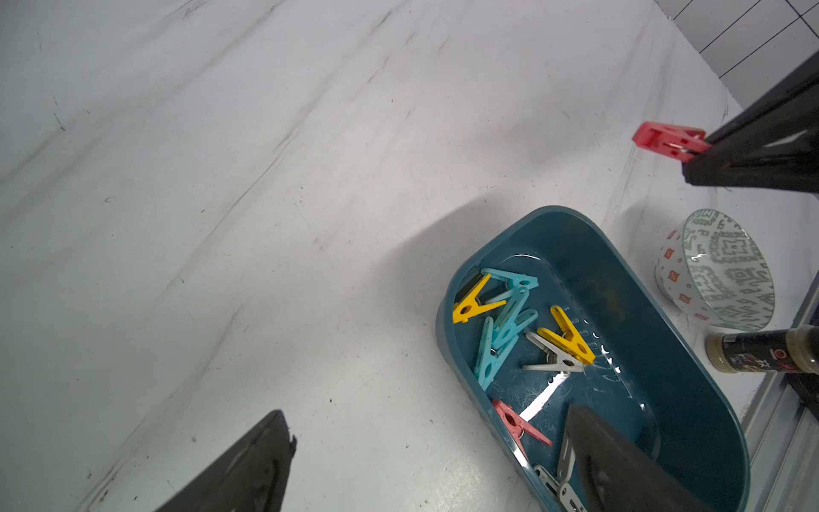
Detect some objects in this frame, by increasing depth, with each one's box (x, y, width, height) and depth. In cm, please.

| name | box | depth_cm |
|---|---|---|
| light blue clothespin | [474, 316, 44, 75] | 23.4 |
| light blue clothespin | [491, 286, 47, 64] | 24.5 |
| yellow clothespin | [453, 274, 53, 49] | 24.7 |
| white clothespin | [522, 331, 62, 41] | 25.8 |
| yellow clothespin | [537, 305, 58, 60] | 25.9 |
| light blue clothespin | [481, 268, 58, 36] | 26.2 |
| dark teal plastic bin | [436, 206, 313, 306] | 26.4 |

